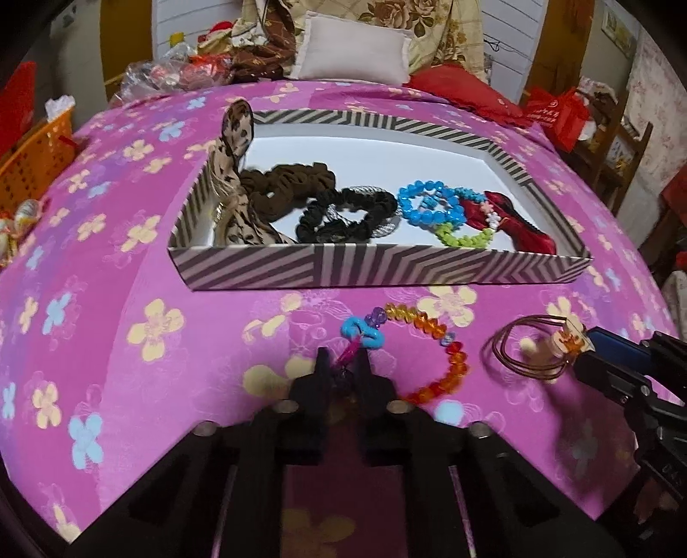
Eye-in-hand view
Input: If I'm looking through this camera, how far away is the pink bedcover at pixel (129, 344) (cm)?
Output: 11.6 cm.
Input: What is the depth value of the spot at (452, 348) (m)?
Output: 0.137 m.
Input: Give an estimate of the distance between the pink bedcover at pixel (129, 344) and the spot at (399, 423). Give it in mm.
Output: 151 mm.
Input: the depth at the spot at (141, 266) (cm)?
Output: 14.9 cm.
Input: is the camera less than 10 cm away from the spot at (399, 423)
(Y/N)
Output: Y.
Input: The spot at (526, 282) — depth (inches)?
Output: 6.8 in.
